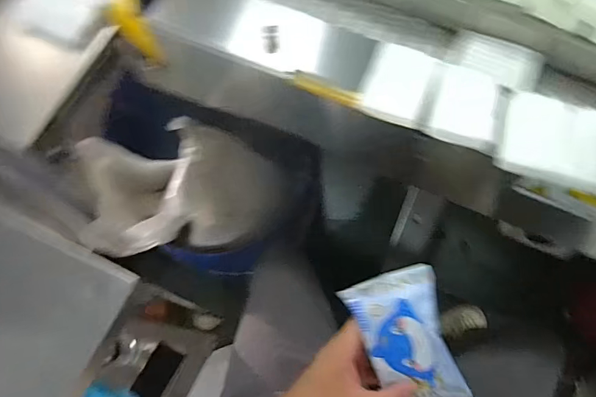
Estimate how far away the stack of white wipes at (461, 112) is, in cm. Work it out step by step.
Edge pixels: (477, 72), (455, 143)
Real span ≈ 9.0 cm
Apparent span = sqrt((477 - 455)^2 + (143 - 72)^2) = 74 px
Focal length ≈ 420 px
Depth = focal length * real span / apparent span = 420 * 9.0 / 74 = 51.1 cm
